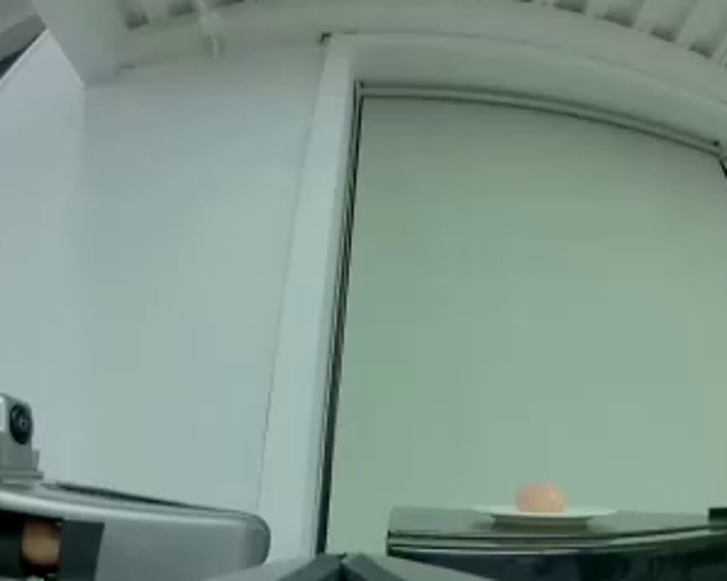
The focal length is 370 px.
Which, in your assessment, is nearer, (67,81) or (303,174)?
(303,174)

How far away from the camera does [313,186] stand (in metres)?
1.020

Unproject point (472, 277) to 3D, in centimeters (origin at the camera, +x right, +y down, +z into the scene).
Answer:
(32.9, -4.6, 111.8)

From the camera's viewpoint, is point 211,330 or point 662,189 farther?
point 662,189

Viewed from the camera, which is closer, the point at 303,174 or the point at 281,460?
the point at 281,460

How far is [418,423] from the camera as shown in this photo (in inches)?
35.79

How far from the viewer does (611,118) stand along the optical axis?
4.878 ft

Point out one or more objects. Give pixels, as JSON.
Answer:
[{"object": "plate", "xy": [540, 511]}, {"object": "fridge", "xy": [652, 572]}]

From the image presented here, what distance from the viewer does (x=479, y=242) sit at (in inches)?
46.36

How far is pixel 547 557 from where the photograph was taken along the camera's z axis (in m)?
0.216

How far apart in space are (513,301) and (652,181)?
960 millimetres

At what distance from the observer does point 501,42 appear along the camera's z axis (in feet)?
4.603

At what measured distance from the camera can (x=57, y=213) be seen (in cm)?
113.4

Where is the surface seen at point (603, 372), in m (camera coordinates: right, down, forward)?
(0.730, 0.220, 0.997)

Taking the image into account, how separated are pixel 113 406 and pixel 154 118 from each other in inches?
44.36

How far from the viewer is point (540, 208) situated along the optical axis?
1.257 meters

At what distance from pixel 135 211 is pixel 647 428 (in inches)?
68.88

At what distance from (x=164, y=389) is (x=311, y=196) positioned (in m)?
0.632
